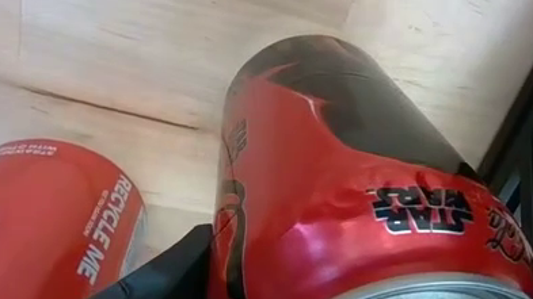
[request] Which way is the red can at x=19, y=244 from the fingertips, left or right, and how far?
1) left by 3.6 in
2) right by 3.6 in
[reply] 1)
